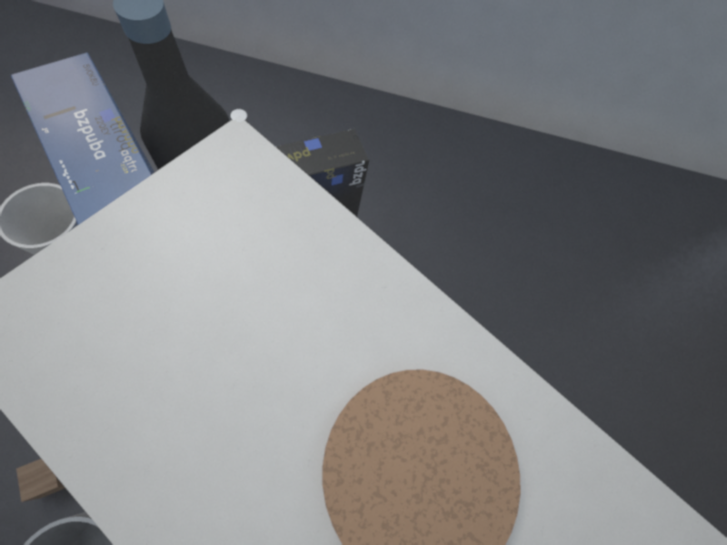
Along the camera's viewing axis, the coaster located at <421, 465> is 0.21 m out.
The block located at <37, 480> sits 0.40 m from the camera.
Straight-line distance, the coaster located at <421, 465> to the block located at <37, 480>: 0.39 m.
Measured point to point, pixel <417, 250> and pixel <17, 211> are 0.45 m apart.
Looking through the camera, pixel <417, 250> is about 0.57 m away.
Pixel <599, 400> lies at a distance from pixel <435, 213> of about 0.31 m.
